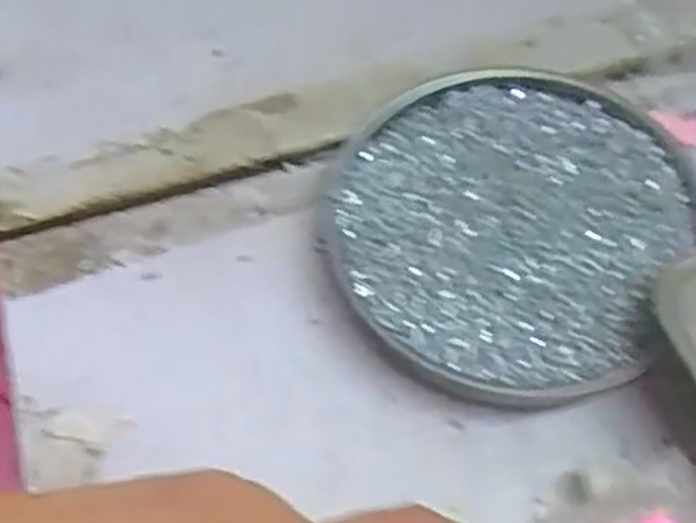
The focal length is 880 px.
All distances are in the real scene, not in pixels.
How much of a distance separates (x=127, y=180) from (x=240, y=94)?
0.061 metres

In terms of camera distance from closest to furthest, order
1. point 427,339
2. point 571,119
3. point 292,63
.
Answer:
point 427,339 → point 571,119 → point 292,63

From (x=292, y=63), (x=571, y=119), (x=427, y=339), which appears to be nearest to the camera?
(x=427, y=339)

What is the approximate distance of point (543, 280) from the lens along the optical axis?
0.315 m

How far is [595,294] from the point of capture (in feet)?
1.015

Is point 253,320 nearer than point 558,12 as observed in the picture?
Yes

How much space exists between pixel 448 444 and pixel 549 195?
0.100 metres

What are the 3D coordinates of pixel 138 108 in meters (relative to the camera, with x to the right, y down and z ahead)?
(-0.088, -0.064, 0.370)

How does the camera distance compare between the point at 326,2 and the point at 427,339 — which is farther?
the point at 326,2

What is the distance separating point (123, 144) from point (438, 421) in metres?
0.170

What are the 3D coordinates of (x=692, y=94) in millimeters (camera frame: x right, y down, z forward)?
(149, -72, 383)

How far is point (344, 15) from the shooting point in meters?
0.400

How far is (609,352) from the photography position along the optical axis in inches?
11.78

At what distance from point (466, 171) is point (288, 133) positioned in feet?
0.252

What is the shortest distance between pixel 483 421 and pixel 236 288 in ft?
0.346

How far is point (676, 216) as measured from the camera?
0.323m

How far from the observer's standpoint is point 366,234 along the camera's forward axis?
32.2cm

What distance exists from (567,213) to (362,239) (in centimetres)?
7.6

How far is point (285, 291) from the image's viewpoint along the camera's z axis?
0.337 metres

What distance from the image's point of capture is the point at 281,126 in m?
0.368

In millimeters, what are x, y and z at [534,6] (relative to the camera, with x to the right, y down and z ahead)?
(83, -114, 395)

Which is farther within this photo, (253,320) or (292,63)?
(292,63)

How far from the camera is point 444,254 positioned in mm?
322
